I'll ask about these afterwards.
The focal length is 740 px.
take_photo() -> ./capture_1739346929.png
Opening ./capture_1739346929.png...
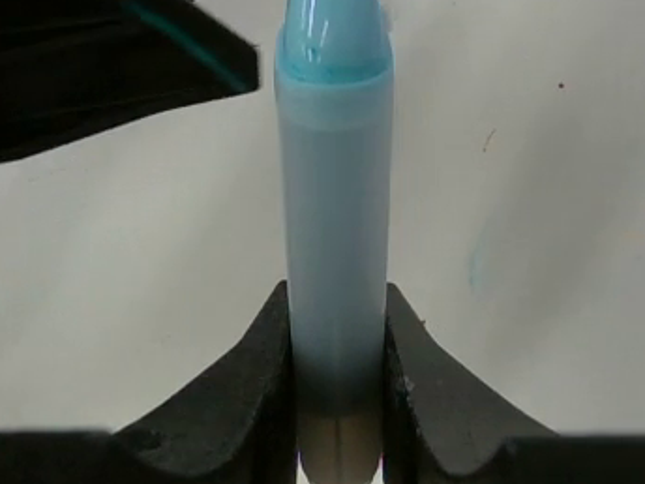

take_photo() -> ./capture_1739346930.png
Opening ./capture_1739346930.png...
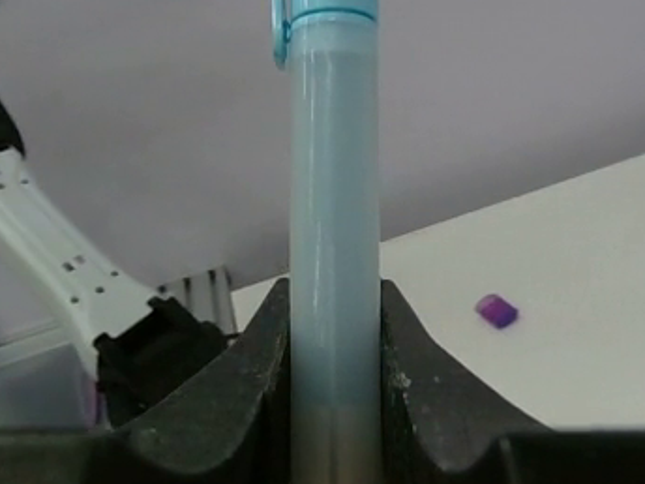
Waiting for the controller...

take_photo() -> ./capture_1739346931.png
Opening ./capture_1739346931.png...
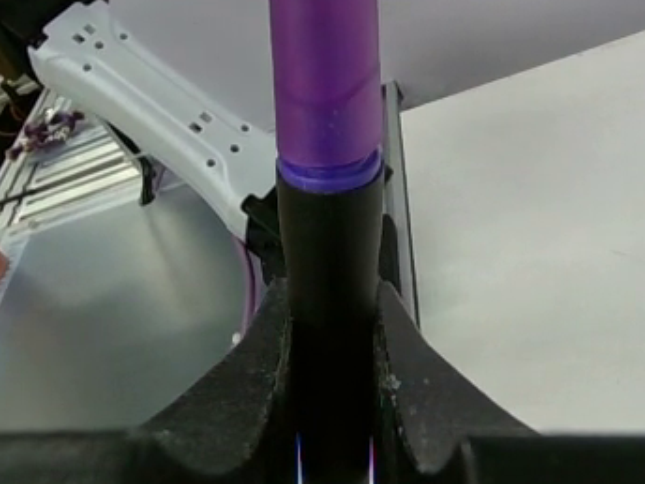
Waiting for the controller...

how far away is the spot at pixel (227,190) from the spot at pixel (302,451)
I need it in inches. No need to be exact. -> 14 in.
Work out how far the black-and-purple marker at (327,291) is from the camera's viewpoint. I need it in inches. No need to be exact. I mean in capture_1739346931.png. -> 4 in.
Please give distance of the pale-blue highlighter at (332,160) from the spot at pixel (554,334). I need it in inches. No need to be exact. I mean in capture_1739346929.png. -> 10 in.
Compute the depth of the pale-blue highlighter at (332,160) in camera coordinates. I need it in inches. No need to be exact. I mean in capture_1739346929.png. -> 3 in.
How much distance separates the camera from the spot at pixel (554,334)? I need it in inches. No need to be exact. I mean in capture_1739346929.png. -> 13 in.
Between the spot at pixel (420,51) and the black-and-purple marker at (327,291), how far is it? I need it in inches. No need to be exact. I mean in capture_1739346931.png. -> 27 in.
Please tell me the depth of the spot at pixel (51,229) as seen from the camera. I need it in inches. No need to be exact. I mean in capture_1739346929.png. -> 18 in.
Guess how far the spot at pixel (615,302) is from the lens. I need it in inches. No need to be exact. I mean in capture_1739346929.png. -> 13 in.
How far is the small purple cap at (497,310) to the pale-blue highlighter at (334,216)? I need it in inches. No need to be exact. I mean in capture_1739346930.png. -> 23 in.
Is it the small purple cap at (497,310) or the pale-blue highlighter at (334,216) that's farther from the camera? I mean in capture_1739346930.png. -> The small purple cap.
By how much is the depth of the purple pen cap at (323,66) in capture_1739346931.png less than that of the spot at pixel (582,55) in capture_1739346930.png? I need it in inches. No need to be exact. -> 29 in.
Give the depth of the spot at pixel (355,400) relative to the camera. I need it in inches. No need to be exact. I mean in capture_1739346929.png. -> 4 in.
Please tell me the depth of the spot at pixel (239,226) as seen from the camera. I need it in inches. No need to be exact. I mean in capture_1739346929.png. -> 16 in.
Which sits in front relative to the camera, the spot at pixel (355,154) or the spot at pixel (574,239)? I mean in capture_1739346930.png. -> The spot at pixel (355,154).
